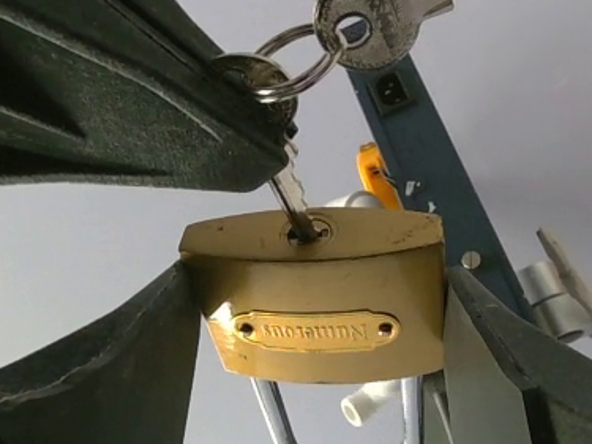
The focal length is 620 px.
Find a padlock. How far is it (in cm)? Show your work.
Location: (344, 307)
Edges: (312, 210), (312, 383)
Span in pixels = 383 - 210 = 173 px
Physical span ≈ 3.9 cm
Distance = focal length × physical span / span in pixels = 620 × 3.9 / 173 = 14.0 cm
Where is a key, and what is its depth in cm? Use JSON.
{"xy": [390, 2], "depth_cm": 11.3}
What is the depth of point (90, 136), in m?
0.112
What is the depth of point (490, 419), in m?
0.092
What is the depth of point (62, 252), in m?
0.697
